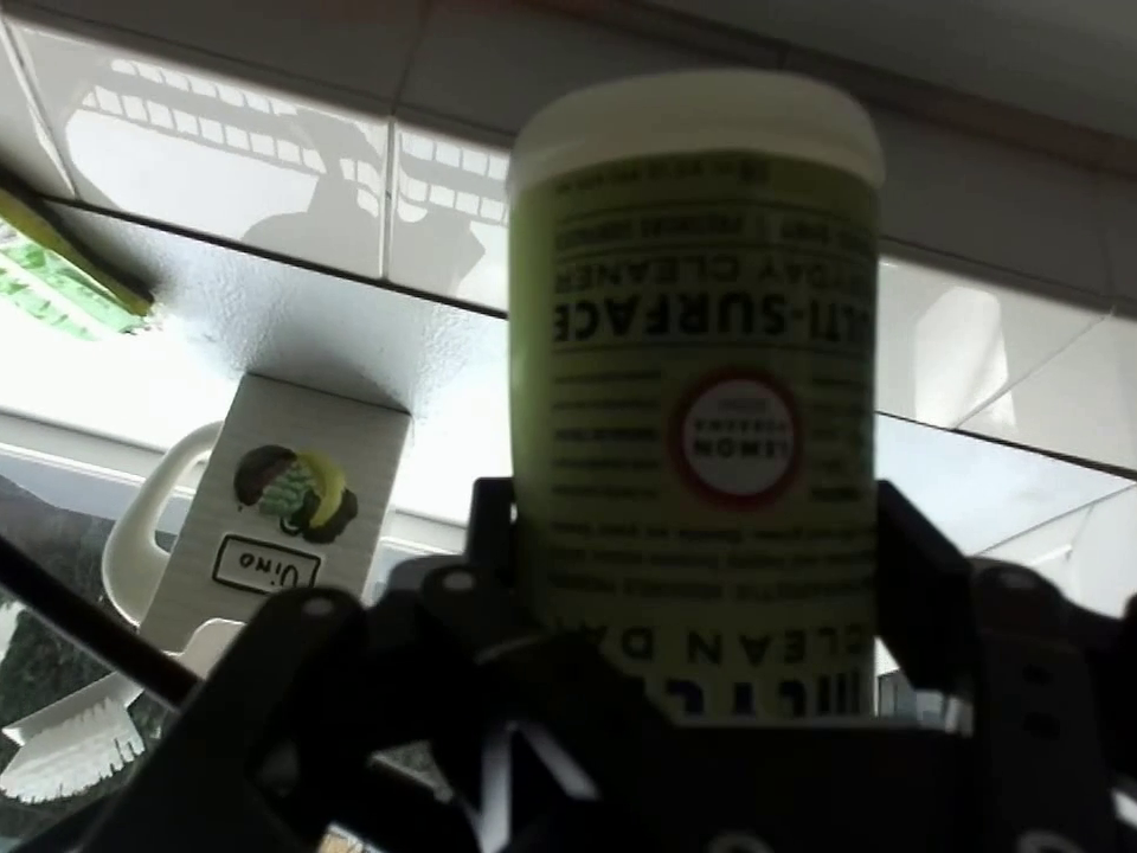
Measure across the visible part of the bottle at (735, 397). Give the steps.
Real size: about 6.0 cm
Endpoints: (509, 398), (876, 397)
Apparent size = sqrt((876 - 509)^2 + (398 - 397)^2) = 367 px
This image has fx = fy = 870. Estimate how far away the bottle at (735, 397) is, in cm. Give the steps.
Depth = focal length * real size / apparent size = 870 * 6.0 / 367 = 14.2 cm
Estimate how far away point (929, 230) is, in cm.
36.1
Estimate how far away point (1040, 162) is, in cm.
38.3
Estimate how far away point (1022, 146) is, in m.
0.384
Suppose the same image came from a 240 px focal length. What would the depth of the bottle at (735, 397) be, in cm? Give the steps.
Depth = focal length * real size / apparent size = 240 * 6.0 / 367 = 3.9 cm
